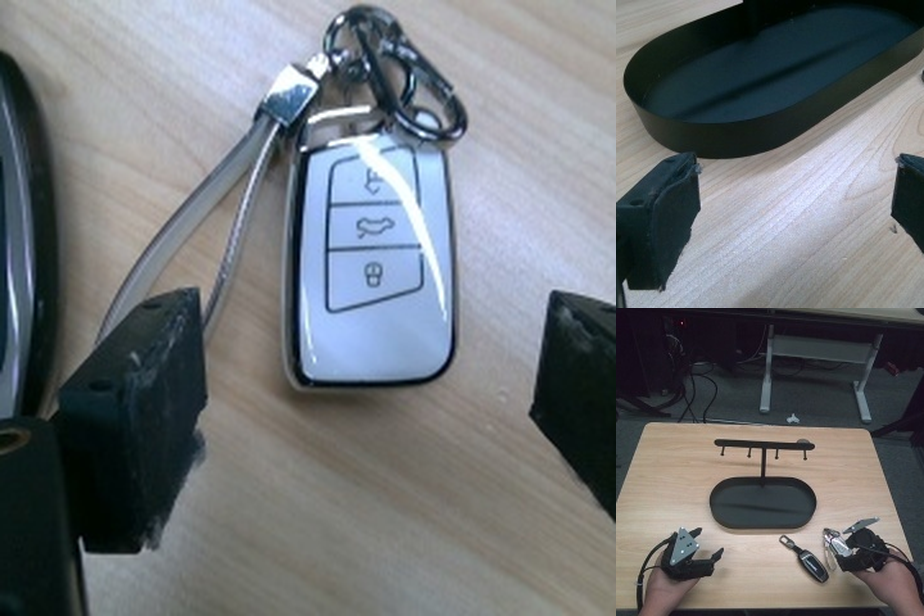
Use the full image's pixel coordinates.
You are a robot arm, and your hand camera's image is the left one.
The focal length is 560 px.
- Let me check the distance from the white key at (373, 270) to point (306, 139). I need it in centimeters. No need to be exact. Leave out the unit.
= 3
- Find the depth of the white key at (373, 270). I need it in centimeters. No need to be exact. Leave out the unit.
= 13
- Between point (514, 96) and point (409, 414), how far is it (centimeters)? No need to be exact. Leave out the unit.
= 9
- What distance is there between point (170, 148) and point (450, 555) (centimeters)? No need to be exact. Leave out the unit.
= 12
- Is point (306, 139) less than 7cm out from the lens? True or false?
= False.
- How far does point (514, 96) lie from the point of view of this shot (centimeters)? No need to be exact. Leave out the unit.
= 15
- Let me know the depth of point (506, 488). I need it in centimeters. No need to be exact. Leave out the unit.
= 14
